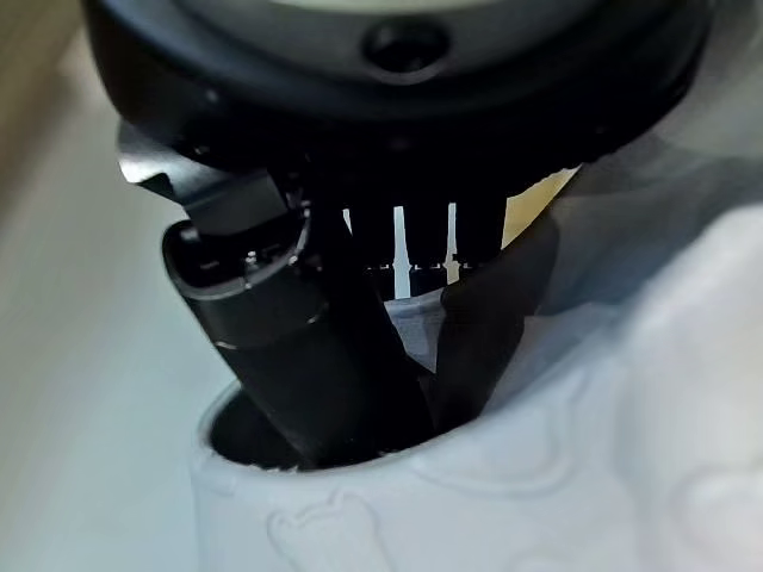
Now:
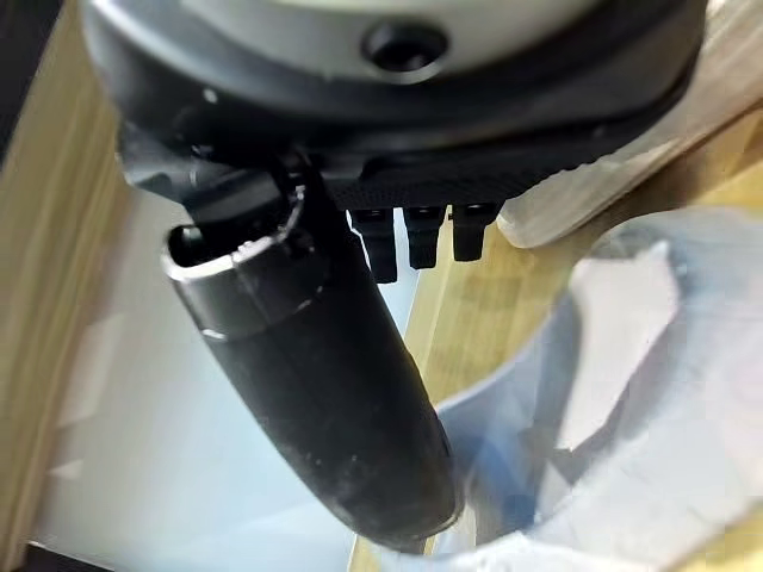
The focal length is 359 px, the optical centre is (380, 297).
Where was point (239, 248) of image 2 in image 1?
moved
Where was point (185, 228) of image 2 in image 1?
on the gripper
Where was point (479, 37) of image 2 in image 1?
on the gripper
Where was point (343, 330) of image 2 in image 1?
on the gripper
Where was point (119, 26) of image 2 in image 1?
on the gripper
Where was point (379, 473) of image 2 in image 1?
moved
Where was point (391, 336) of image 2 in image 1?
on the gripper
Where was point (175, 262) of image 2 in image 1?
on the gripper
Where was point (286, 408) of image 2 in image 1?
on the gripper
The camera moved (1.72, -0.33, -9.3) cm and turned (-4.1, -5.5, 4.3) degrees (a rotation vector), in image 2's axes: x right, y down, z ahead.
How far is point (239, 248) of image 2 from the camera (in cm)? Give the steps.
Match in image 1: it moved, so can't triangulate
Estimated depth ≈ 5.7 cm
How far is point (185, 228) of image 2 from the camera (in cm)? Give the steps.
Match in image 1: it moves with the camera, so can't triangulate
Estimated depth ≈ 6.2 cm
